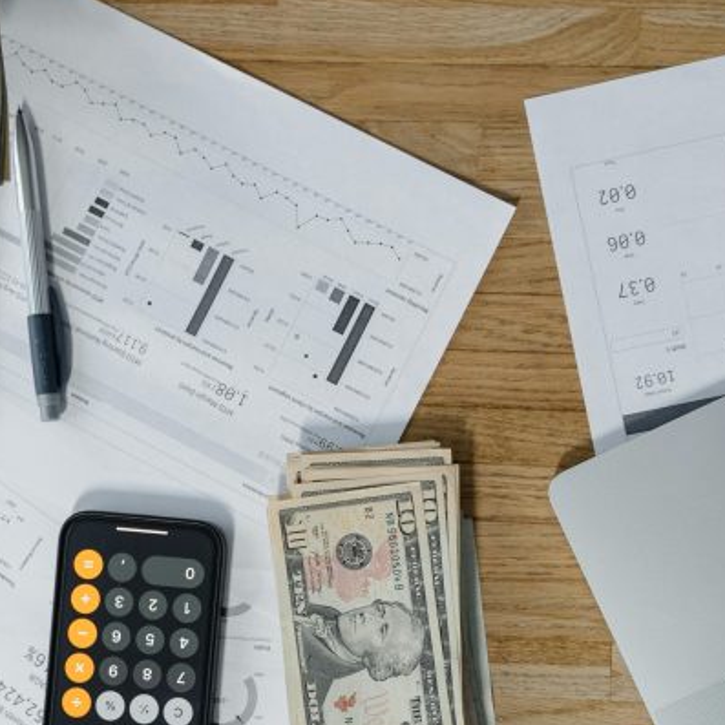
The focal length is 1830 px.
**How far are the black ballpoint pen at pixel (37, 274) and the spot at (59, 470) from each other, in inches? Tell me briefly.**
From the black ballpoint pen at pixel (37, 274) to the spot at (59, 470) it is 3.4 in.

**How far are the spot at (687, 470) and the spot at (614, 415) from each other, in inches? Tell me briefly.**
The spot at (687, 470) and the spot at (614, 415) sit about 1.7 in from each other.

**How far into the scene is the black ballpoint pen, counting from the camera, in inches? Tell me briefly.**
The black ballpoint pen has a depth from the camera of 31.5 in.

**camera to the spot at (59, 470) distance pls
Measure in inches. Tell me briefly.**
The spot at (59, 470) lies at roughly 31.7 in from the camera.

**please estimate depth for the spot at (189, 251)
Measure in inches. Tell me briefly.**
The distance between the lens and the spot at (189, 251) is 31.7 in.

